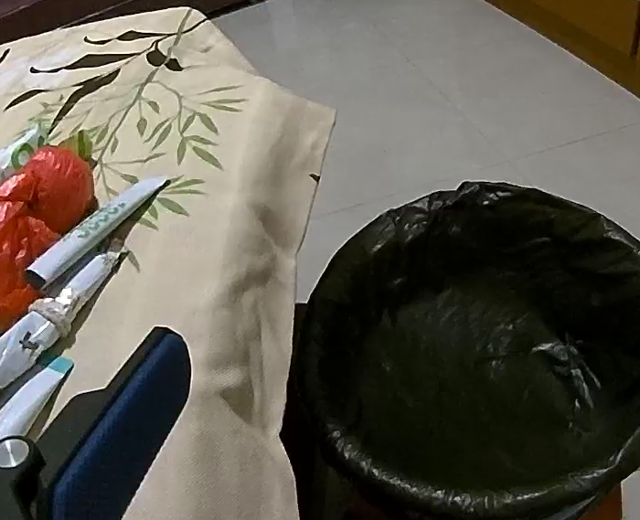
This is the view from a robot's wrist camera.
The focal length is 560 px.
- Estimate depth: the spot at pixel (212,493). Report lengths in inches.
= 7.4
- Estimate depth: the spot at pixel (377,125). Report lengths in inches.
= 54.9
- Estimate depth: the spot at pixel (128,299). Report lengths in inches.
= 9.4
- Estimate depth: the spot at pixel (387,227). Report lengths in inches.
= 16.6
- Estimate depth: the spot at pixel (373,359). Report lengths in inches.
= 16.0
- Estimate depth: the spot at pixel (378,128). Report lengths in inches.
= 54.3
